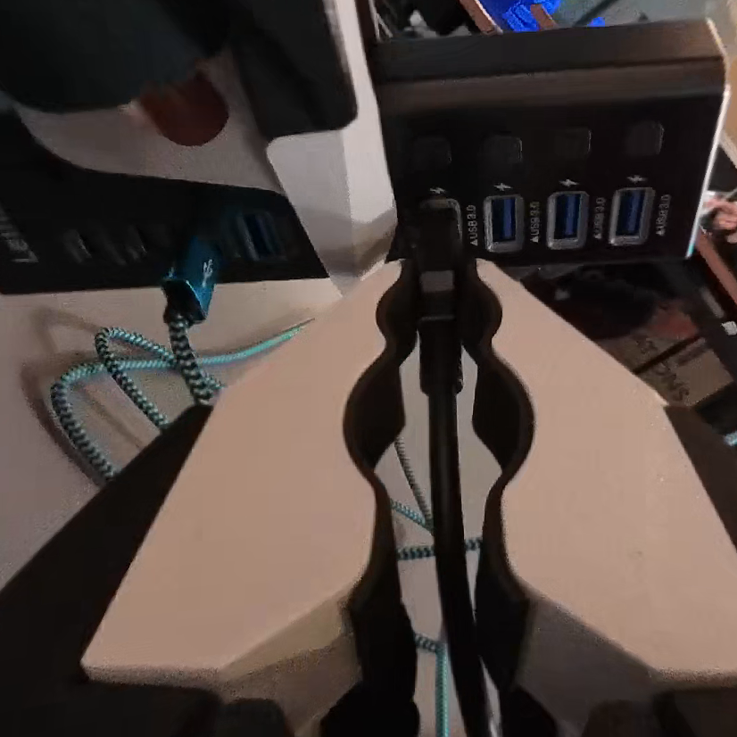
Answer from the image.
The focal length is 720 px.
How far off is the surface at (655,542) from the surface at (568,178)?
Approx. 89 mm.
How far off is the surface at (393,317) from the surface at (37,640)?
Approx. 67 mm.
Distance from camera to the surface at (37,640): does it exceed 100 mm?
No.
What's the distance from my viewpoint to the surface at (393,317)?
Approx. 119 mm.
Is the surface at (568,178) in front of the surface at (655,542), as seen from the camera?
No.
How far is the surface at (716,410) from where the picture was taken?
Approx. 1930 mm.
